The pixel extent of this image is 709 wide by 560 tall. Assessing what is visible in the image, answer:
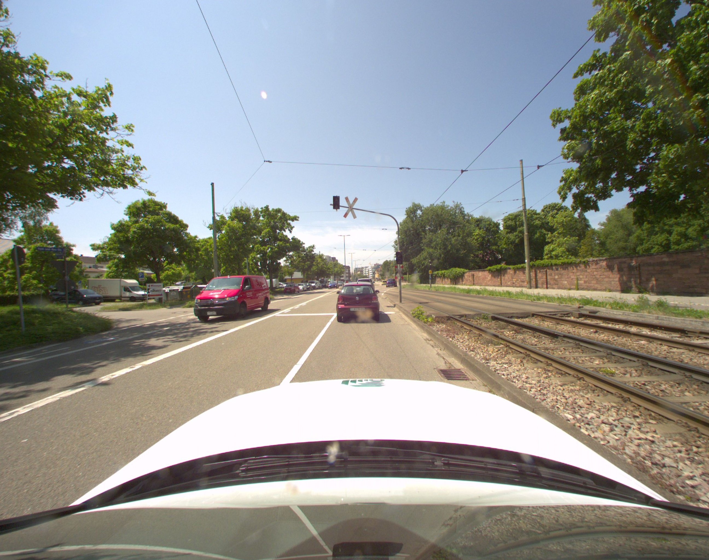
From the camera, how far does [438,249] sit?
5425cm

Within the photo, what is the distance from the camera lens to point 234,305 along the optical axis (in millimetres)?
11530

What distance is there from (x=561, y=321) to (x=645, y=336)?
2519mm

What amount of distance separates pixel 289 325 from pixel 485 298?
12534 millimetres

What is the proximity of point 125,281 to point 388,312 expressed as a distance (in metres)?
40.9

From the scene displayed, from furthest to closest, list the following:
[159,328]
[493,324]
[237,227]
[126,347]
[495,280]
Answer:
[495,280] > [237,227] > [159,328] > [493,324] > [126,347]

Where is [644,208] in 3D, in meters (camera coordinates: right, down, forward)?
(13.71, -3.34, 12.78)

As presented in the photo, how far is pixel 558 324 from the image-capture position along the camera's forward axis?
8.35m

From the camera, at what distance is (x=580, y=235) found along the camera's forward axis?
76.1 m

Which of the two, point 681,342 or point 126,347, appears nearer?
point 681,342

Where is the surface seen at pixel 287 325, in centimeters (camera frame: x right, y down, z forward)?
(-249, 162, 923)

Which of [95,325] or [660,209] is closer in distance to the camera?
[95,325]

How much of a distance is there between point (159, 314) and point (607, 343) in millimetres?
20678

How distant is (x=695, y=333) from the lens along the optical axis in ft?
20.3

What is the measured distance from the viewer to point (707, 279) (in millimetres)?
11115

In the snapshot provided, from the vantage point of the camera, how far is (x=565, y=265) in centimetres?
1888

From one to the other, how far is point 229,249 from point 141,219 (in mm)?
10060

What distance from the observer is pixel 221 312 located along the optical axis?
37.5 feet

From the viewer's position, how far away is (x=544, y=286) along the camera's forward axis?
829 inches

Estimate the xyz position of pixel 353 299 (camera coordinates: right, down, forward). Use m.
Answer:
(-0.21, 0.73, 9.30)

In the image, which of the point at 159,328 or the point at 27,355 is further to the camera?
the point at 159,328

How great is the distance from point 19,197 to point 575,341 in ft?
53.6

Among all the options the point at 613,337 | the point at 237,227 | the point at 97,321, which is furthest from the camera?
the point at 237,227
